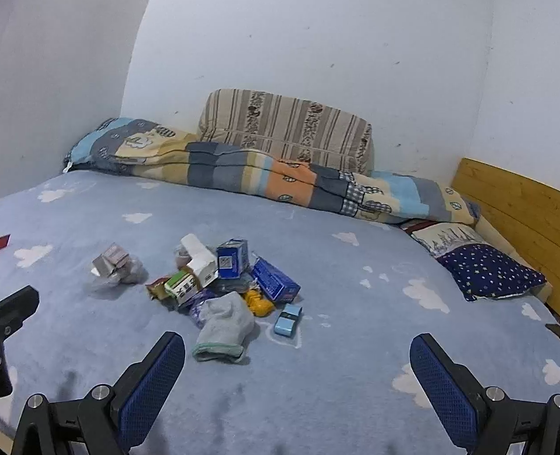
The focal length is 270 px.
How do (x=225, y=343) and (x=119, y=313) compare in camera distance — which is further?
(x=119, y=313)

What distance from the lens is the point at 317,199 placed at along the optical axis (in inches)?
38.61

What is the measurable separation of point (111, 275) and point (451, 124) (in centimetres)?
161.4

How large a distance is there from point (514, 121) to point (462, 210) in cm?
61.2

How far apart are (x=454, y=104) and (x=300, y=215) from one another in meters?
1.13

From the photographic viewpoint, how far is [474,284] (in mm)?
597

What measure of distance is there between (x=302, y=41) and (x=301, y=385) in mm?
1385

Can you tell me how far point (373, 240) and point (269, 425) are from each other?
0.69 m

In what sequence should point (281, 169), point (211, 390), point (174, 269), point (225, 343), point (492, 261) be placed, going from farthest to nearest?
point (281, 169) > point (492, 261) > point (174, 269) > point (225, 343) > point (211, 390)

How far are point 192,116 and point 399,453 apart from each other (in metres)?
1.45

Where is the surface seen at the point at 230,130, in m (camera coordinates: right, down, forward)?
(-0.217, -0.420, 1.114)

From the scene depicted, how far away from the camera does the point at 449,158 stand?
1.29 m

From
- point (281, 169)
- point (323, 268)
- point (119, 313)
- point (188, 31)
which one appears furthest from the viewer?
point (188, 31)

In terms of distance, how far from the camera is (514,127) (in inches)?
34.94

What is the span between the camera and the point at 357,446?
20.5 cm

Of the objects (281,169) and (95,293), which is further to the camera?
(281,169)

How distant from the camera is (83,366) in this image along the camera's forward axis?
0.22 meters

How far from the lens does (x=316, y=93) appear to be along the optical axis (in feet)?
3.97

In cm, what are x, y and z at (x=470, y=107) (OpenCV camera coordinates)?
(105.6, -72.0, 117.0)

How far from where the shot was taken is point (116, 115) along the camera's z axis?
3.953 feet

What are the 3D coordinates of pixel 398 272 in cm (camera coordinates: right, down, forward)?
(29.4, 10.8, 63.1)

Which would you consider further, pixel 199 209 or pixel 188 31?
pixel 188 31

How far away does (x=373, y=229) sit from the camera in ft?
3.03
